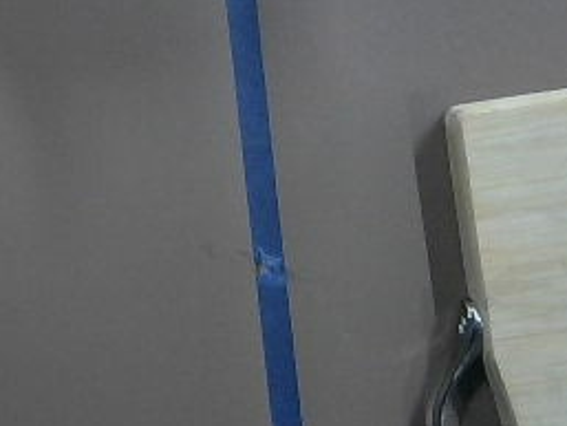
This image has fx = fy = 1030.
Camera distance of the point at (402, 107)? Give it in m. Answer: approx. 0.341 meters
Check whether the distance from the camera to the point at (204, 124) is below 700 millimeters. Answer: yes
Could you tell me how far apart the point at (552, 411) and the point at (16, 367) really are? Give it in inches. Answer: approx. 6.8 inches
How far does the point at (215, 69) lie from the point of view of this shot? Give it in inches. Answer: approx. 13.2 inches
